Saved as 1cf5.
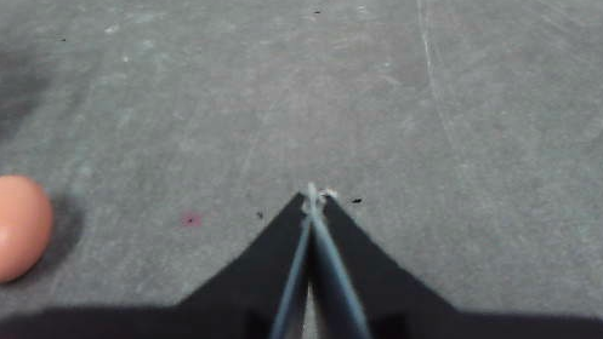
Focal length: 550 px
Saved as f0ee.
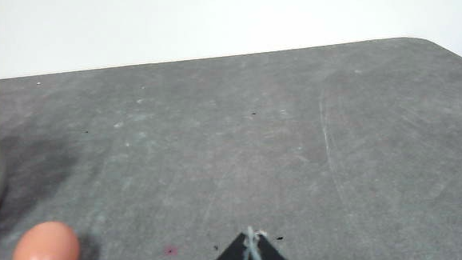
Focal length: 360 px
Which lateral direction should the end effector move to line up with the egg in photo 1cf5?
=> left
